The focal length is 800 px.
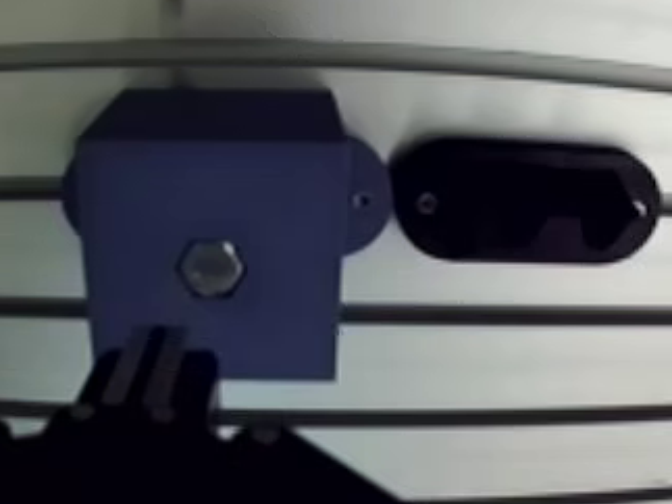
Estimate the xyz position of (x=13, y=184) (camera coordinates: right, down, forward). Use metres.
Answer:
(-0.124, -0.027, 0.290)

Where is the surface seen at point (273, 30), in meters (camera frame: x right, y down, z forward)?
(-0.021, -0.076, 0.267)

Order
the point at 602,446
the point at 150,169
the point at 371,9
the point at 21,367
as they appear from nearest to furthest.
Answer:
the point at 150,169, the point at 371,9, the point at 21,367, the point at 602,446

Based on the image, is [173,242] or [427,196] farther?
[427,196]

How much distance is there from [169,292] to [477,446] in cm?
17.6

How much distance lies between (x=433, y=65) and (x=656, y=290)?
0.134 m

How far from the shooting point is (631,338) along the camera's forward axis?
325 millimetres

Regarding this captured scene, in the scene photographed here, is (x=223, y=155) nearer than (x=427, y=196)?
Yes

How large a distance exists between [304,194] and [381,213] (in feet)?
0.233

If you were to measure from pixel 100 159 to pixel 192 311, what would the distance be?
0.169 ft

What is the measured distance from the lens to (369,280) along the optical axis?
12.09 inches

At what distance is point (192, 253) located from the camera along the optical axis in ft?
0.727

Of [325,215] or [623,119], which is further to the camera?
[623,119]

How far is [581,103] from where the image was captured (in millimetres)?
284

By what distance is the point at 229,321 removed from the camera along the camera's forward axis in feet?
0.759

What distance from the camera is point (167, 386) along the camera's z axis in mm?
147

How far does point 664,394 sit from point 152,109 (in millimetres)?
252

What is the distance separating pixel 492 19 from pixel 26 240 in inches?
7.57

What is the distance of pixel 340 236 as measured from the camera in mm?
223

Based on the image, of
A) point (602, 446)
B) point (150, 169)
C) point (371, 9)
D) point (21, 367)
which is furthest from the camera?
point (602, 446)

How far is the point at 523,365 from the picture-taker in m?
0.326

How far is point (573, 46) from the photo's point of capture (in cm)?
27.5

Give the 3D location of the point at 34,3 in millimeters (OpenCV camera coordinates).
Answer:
(-105, -88, 257)
